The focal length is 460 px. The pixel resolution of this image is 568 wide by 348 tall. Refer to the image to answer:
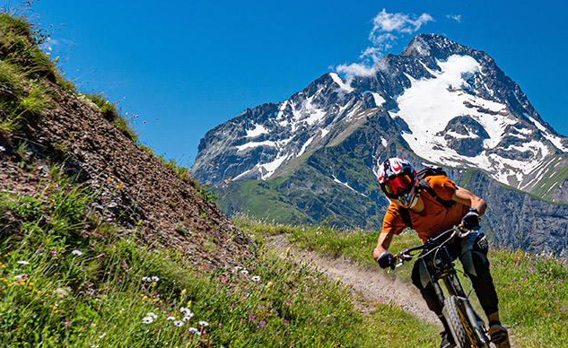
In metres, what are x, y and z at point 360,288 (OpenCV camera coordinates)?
(2.56, 3.82, 14.78)

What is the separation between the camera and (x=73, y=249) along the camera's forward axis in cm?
654

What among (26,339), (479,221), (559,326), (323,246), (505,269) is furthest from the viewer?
(323,246)

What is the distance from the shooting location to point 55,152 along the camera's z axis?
27.6 ft

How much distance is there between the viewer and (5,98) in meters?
8.66

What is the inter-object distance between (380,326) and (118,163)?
6.92 meters

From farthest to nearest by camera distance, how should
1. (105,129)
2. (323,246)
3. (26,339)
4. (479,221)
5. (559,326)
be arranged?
1. (323,246)
2. (105,129)
3. (559,326)
4. (479,221)
5. (26,339)

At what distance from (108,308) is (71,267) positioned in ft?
2.72

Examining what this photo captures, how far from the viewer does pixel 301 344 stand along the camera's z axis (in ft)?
24.1

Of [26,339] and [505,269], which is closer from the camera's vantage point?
[26,339]

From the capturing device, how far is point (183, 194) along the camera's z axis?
11632mm

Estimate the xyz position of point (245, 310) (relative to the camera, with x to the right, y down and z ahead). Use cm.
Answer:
(-60, 219, 720)

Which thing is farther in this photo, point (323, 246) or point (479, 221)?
point (323, 246)

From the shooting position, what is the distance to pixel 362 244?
18.6m

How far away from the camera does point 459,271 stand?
45.7ft

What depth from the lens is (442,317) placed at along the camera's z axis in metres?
6.45

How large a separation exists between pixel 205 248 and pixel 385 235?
419 centimetres

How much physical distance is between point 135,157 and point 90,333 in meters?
6.48

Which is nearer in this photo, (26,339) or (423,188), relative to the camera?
(26,339)

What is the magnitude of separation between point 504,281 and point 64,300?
11.4 meters

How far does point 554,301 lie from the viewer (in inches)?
398

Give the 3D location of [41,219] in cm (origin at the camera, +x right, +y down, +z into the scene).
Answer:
(-332, 65, 666)

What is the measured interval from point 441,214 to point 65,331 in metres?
5.01
